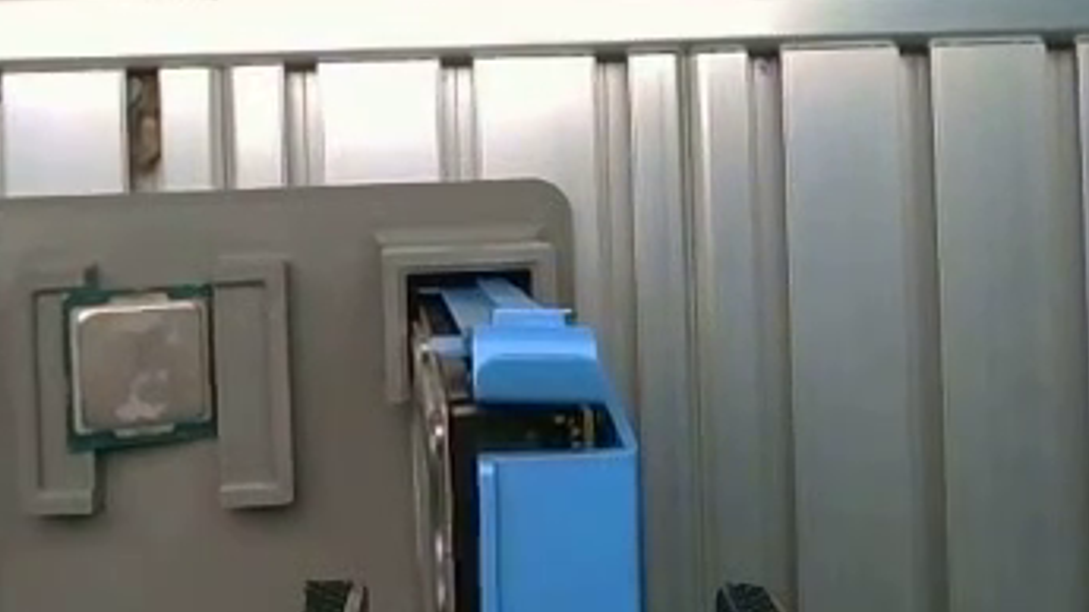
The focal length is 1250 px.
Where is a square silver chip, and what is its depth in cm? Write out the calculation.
Location: (137, 345)
Opposite edges: (140, 294), (140, 436)
Size in the image = 436 − 294 = 142 px
Physical size ≈ 3.4 cm
Distance = focal length × physical size / size in the image = 1250 × 3.4 / 142 = 29.9 cm
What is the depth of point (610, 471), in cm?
15.9
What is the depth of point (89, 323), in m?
0.294
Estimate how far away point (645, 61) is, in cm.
32.2
